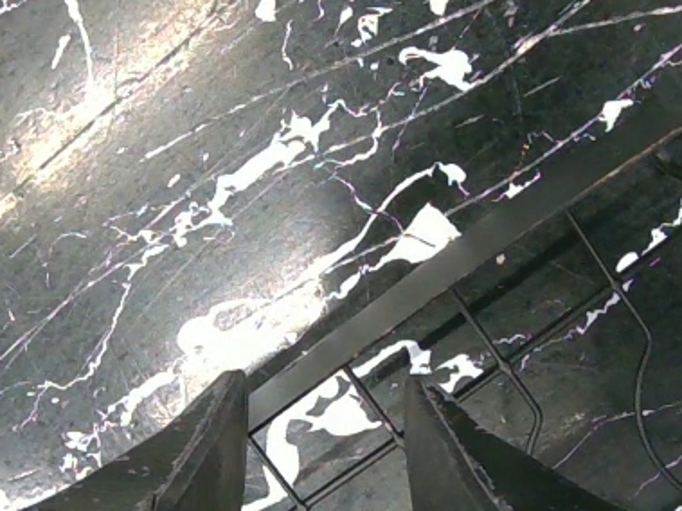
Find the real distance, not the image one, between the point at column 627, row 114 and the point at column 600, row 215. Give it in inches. approximately 1.1in
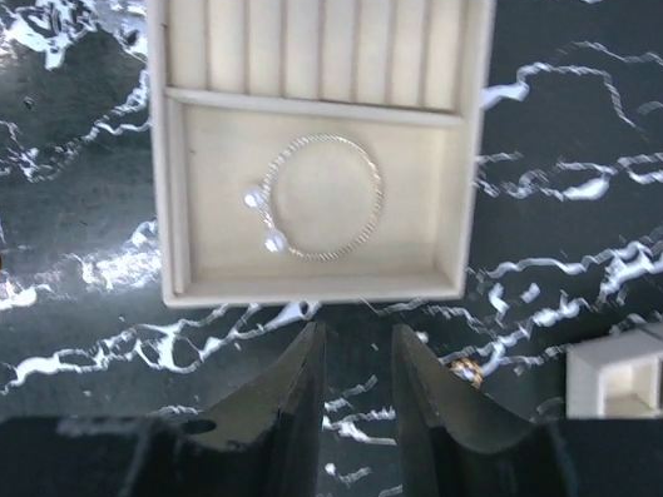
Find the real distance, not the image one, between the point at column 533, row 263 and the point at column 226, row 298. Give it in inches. approximately 6.5in
